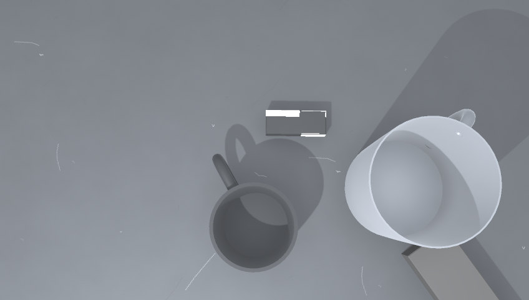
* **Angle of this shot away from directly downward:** 7°
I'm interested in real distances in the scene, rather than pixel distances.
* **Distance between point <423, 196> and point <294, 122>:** 15 cm
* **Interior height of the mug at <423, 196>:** 12 cm
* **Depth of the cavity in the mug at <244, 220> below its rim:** 6 cm
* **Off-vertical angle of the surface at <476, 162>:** 0°
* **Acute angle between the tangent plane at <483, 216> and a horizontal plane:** 90°
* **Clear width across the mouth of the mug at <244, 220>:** 7 cm
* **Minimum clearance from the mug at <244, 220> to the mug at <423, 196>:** 5 cm
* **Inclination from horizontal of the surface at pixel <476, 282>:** 0°
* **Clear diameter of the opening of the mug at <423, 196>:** 9 cm
